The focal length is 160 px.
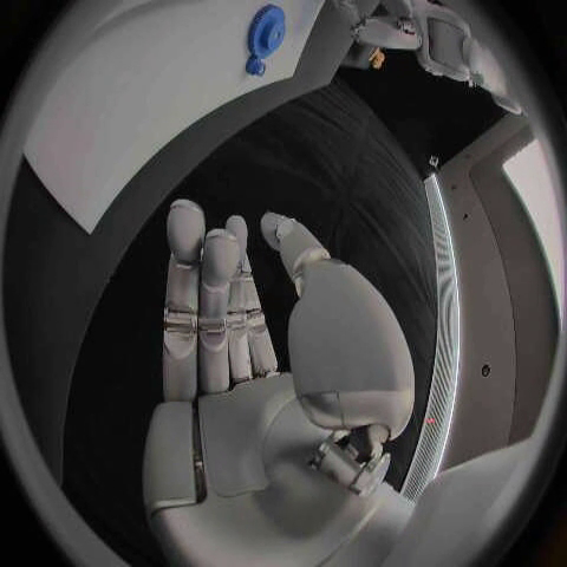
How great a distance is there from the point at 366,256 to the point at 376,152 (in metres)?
1.198

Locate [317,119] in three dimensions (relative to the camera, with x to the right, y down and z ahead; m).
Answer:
(0.297, -0.995, 0.954)

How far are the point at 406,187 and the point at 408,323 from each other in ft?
4.876

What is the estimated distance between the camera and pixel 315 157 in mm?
829

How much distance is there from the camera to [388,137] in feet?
5.522

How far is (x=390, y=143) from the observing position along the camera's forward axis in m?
1.649

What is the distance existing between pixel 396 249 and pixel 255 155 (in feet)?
3.553

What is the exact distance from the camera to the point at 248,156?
2.120 feet

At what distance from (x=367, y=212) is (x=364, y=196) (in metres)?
0.103

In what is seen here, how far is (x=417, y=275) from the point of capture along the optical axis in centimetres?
108.4

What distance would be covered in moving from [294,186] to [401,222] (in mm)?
1099

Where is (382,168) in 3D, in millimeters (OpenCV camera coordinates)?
(1035, -916, 1237)

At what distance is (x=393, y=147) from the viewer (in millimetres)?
1680

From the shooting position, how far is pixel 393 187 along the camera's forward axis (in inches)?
49.49

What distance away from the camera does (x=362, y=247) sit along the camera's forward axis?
826mm

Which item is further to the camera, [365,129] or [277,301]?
[365,129]

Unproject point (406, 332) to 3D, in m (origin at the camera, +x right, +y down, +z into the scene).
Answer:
(0.885, 0.271, 0.869)

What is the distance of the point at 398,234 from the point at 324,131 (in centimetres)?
87.2

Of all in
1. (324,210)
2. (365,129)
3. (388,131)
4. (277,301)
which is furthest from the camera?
(388,131)

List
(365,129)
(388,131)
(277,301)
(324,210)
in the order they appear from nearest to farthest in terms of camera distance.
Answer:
(277,301), (324,210), (365,129), (388,131)

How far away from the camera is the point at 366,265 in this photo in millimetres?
814

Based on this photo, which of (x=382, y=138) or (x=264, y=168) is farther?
(x=382, y=138)
